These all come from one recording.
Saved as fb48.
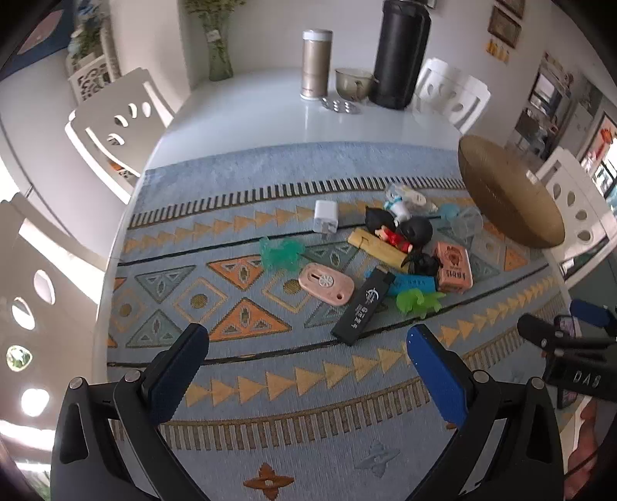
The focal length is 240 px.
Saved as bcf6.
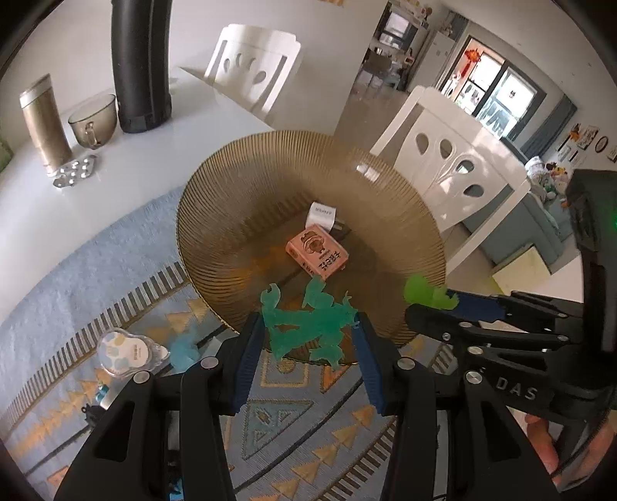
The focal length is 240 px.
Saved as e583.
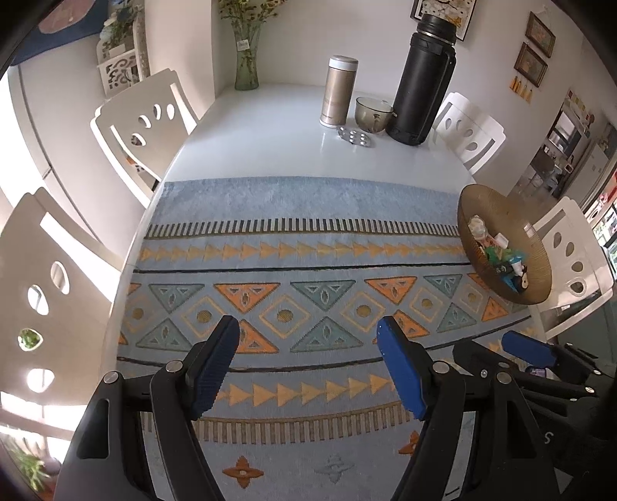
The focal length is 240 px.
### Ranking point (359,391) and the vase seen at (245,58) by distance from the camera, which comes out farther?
vase seen at (245,58)

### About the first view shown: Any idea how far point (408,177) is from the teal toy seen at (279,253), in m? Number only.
0.254

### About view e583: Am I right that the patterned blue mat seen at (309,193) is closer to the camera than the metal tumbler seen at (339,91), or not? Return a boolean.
true

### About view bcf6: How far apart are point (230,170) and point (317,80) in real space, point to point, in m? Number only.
1.227

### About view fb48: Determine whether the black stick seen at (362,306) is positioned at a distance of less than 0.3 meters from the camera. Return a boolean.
true

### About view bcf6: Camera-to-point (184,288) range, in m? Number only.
0.215

